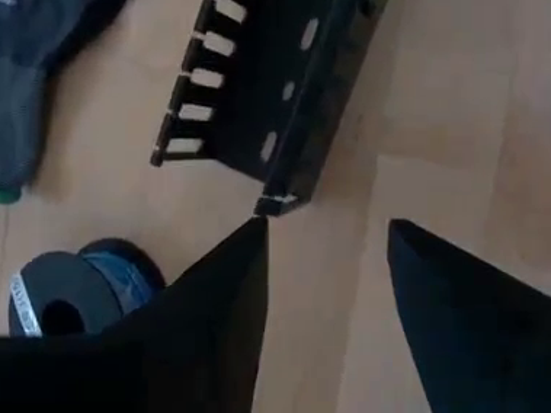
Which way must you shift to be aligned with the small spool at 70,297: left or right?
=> left
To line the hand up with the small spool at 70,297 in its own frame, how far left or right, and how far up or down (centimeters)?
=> 10.7 centimeters to the left / 7.3 centimeters down
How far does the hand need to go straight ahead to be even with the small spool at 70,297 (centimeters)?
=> 7.4 centimeters
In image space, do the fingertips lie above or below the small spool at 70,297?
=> above
